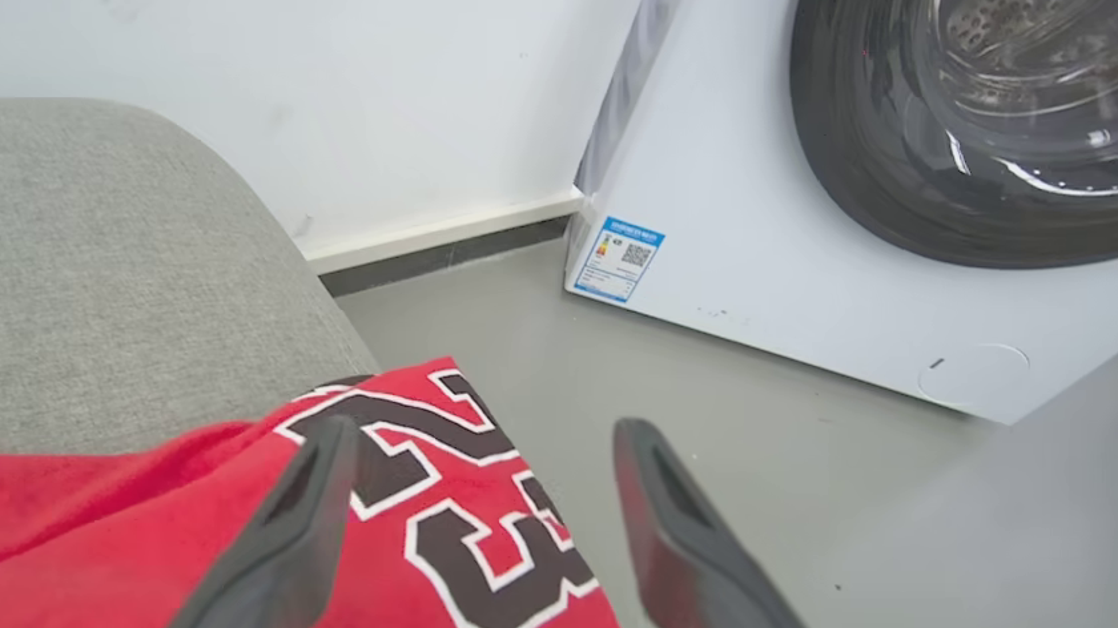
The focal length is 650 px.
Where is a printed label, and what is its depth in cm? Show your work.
Pixel: (628, 244)
Opposite edges: (600, 296), (636, 226)
Size in pixels = √((636 - 600)² + (296 - 226)²) = 79 px
Real size ≈ 10.0 cm
Distance from the camera = focal length × real size / size in pixels = 650 × 10.0 / 79 = 82.3 cm
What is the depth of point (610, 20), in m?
0.655
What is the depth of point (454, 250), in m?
0.784
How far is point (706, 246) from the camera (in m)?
0.749
